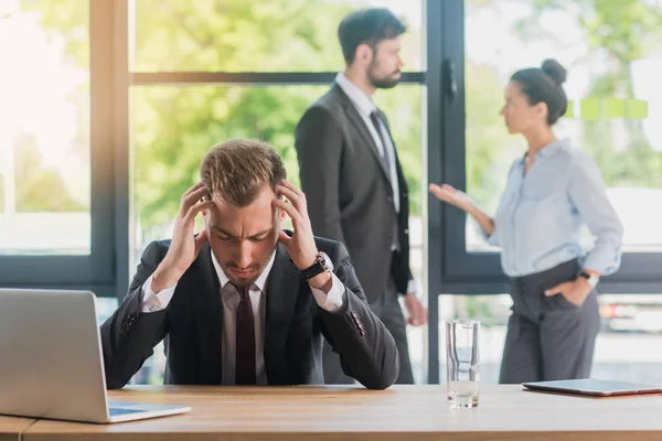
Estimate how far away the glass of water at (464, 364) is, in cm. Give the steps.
Opposite edges: (462, 320), (463, 407)
Actual span ≈ 16.6 cm
Span in pixels = sqrt((463 - 462)^2 + (407 - 320)^2) = 87 px
Focal length ≈ 1800 px
Distance from the camera = focal length * actual span / span in pixels = 1800 * 16.6 / 87 = 343.4 cm
